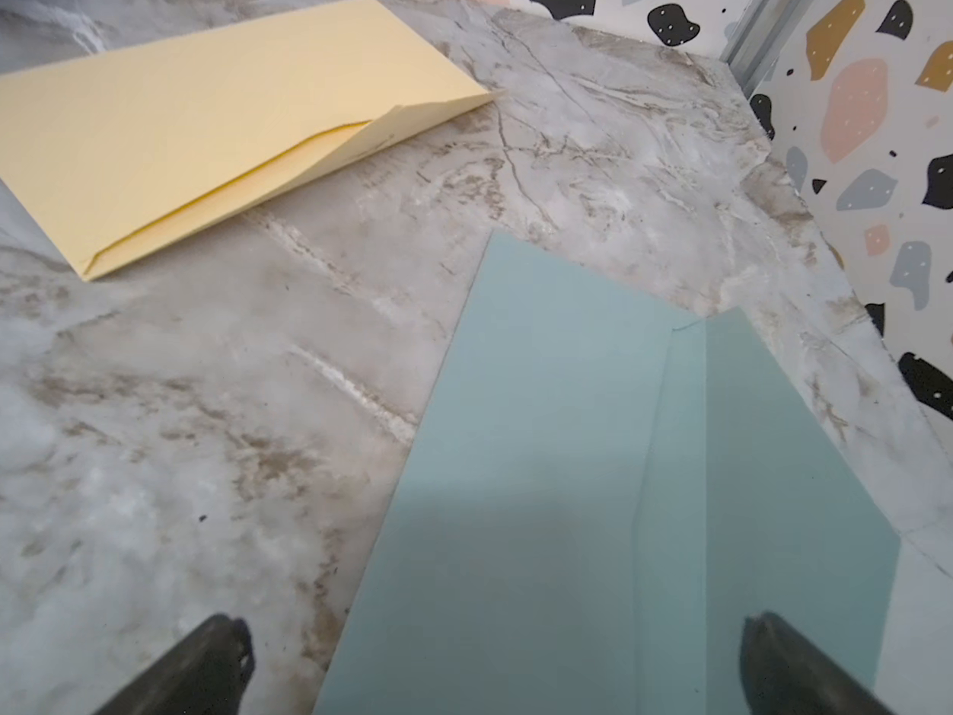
**Question:** How far is the cream envelope near (135, 143) from the end effector fingertips?
(A) 15.2 centimetres
(B) 22.8 centimetres
**Answer:** (B) 22.8 centimetres

